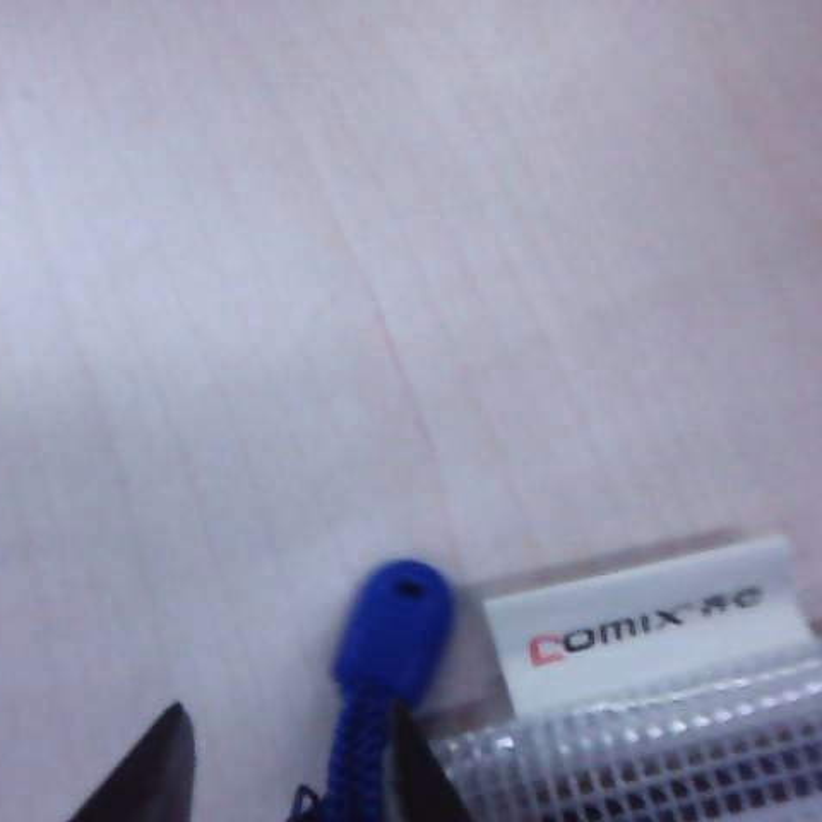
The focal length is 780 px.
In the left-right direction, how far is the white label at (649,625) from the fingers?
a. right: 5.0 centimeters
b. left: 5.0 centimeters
a. right: 5.0 centimeters

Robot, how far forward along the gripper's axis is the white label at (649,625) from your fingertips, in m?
0.020 meters

